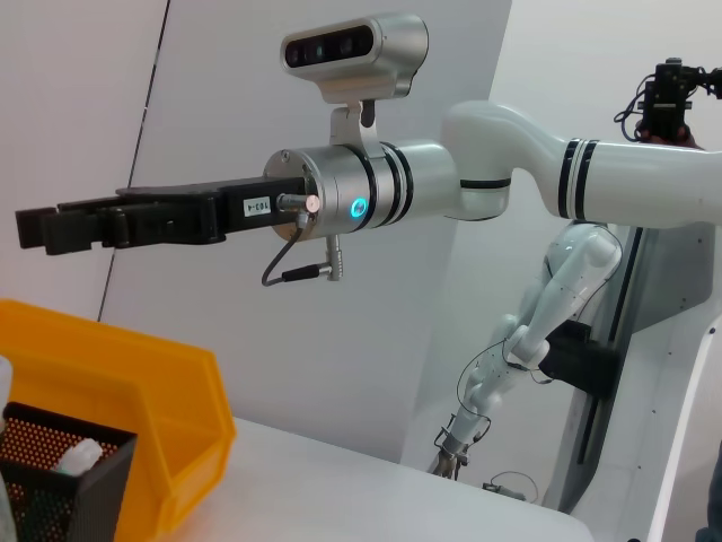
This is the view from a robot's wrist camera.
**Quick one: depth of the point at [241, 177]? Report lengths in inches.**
32.9 in.

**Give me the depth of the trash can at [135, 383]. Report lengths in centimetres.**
42.1 cm.

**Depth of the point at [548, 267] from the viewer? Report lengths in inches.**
77.9 in.

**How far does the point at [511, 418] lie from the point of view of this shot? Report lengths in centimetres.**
234.7 cm.

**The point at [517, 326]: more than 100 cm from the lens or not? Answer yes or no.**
Yes.

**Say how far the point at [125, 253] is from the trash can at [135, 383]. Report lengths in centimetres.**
46.0 cm.

